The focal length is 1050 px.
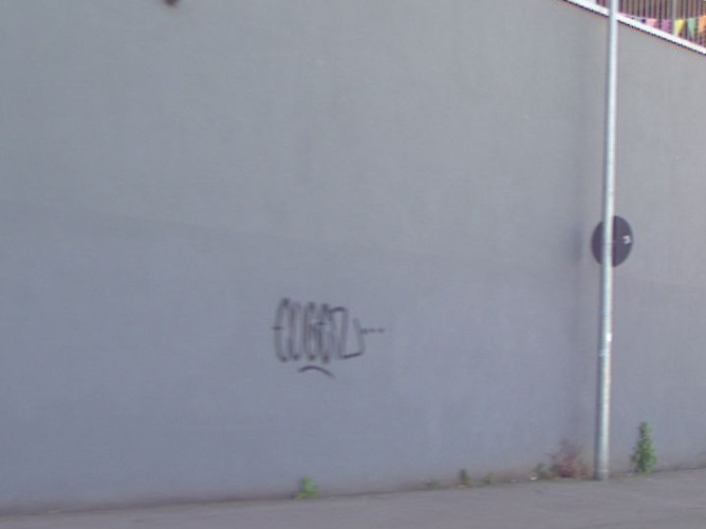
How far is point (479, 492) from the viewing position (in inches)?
404

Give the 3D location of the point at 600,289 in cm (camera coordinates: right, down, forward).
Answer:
(302, 32, 1278)

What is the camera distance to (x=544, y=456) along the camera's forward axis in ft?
40.1

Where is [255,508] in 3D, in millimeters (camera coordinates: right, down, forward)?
(-824, 1978, 8681)

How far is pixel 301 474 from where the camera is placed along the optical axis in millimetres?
9894

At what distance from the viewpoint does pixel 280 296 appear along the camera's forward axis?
32.5ft

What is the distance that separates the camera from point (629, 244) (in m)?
12.4

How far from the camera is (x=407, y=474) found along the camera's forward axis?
10853 millimetres

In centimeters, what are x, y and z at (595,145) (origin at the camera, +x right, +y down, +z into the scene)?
(298, -138, 1307)

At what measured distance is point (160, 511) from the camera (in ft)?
27.3

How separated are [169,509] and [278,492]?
59.6 inches

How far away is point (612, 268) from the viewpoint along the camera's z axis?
43.1 ft

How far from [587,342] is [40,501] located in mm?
7109

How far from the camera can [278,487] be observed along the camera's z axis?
9765 millimetres
